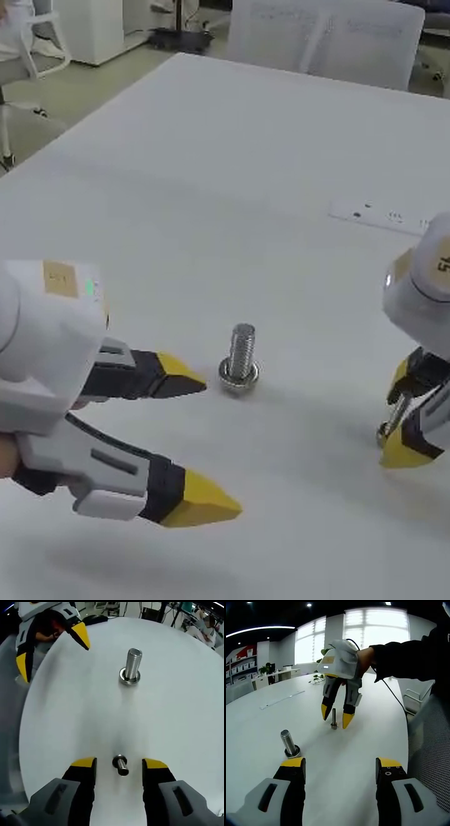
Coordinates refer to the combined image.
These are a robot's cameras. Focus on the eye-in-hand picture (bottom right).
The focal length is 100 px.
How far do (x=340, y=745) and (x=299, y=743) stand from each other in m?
0.103

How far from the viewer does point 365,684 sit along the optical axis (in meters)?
0.821

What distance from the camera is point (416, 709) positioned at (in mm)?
1038

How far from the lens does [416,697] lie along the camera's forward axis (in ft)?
4.481

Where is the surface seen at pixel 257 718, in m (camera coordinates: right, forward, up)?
(-0.329, 0.302, -0.016)

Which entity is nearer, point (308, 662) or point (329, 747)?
point (329, 747)

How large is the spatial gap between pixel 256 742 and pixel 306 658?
158.47 inches

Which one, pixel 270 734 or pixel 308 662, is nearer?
pixel 270 734

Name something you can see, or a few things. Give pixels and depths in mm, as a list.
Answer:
- small bolt (333, 719): 274 mm
- large bolt (289, 743): 161 mm

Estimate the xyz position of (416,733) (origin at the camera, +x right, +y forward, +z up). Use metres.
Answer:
(0.255, 0.241, -0.063)

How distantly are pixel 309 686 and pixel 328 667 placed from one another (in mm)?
585

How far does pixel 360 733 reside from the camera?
0.265m

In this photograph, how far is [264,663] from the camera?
11.488 ft

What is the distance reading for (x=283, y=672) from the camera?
278.1 centimetres

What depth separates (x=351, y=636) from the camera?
2118mm

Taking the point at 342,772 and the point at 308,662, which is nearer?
the point at 342,772

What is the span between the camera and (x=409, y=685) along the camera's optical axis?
1.789 meters

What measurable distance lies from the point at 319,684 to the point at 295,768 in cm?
72.9
